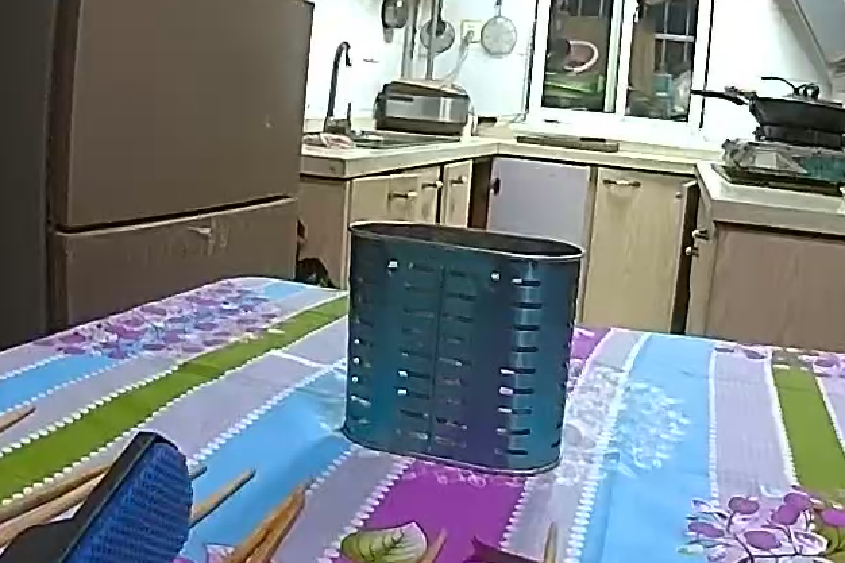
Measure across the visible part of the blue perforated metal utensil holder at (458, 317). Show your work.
Physical span ≈ 14.0 cm
Edges: (349, 334), (568, 359)
Apparent span = √((568 - 349)² + (359 - 334)²) = 220 px
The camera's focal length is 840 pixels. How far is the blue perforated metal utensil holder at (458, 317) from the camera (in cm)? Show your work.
Distance = focal length · physical span / apparent span = 840 · 14.0 / 220 = 53.5 cm
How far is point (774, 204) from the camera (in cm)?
167.5
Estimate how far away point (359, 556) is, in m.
0.379
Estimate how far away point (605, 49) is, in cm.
371.9
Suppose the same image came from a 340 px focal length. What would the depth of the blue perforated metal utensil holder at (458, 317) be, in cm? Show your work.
Distance = focal length · physical span / apparent span = 340 · 14.0 / 220 = 21.6 cm
